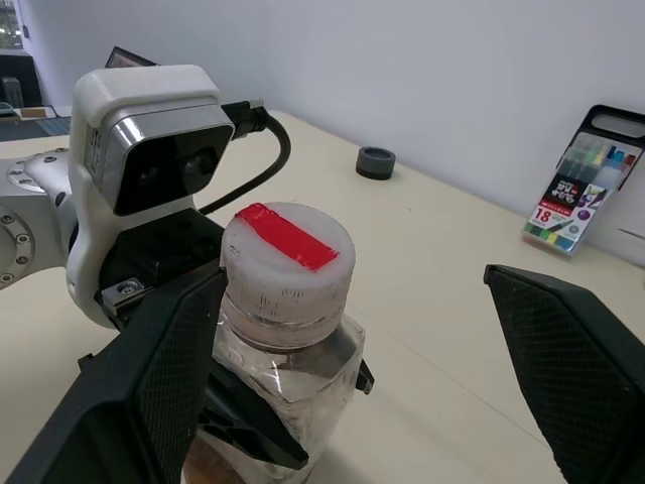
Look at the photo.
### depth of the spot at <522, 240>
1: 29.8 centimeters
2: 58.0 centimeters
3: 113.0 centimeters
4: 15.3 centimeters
2

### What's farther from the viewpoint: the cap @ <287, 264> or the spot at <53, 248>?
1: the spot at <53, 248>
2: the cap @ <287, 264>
1

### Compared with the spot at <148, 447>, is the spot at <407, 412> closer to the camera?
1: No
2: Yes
1

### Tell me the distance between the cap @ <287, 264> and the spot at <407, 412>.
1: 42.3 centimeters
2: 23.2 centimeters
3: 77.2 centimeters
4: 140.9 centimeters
2

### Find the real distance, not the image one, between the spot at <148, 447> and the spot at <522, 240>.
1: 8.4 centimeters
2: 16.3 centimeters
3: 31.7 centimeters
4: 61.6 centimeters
4

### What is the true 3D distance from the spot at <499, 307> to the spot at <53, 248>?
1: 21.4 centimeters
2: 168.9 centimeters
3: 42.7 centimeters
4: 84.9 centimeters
1

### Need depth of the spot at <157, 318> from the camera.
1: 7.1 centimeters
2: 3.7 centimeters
1

